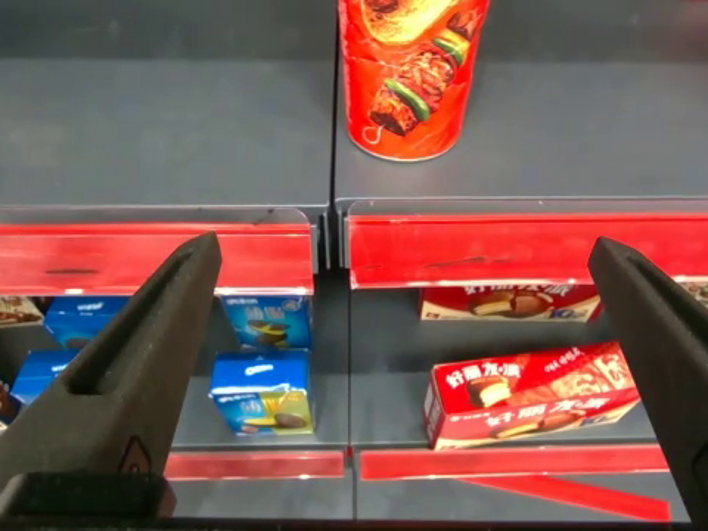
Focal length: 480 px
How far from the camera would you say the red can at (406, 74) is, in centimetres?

22.4 cm

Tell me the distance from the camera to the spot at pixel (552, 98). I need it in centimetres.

29.4 cm

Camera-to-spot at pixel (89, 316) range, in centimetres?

54.4 cm

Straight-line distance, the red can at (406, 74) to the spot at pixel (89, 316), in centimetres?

47.3 cm

